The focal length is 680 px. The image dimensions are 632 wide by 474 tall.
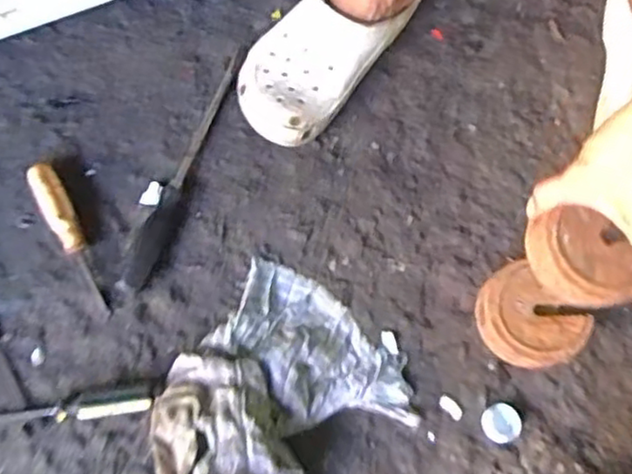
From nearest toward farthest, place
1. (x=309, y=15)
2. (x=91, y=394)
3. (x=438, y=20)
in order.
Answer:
(x=91, y=394) → (x=309, y=15) → (x=438, y=20)

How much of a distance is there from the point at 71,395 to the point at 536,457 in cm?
43.9

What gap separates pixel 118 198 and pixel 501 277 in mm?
388

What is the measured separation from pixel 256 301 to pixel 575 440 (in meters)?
0.329

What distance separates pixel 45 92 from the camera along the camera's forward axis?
713mm

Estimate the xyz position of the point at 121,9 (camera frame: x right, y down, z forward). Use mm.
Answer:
(-212, -249, 740)

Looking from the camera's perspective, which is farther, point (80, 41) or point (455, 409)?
point (80, 41)

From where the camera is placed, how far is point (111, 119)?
716mm

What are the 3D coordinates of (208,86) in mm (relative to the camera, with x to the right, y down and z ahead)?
(-114, -161, 726)

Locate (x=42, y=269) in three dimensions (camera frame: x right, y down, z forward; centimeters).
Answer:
(-26.9, 3.2, 66.3)

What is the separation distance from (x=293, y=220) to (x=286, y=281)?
0.065 metres

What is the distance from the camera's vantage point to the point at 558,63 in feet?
2.526

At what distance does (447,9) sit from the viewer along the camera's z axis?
30.84 inches

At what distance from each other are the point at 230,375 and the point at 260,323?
0.061 metres

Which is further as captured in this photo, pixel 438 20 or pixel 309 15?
pixel 438 20

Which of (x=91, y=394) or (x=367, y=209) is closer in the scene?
(x=91, y=394)

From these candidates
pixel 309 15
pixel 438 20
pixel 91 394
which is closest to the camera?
pixel 91 394

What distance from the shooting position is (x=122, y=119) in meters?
0.718

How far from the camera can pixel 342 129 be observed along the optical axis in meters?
0.735

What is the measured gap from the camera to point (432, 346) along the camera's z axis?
2.210ft

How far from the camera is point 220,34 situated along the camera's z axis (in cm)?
74.4

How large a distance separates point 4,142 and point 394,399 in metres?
0.473

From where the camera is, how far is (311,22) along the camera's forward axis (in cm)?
69.6
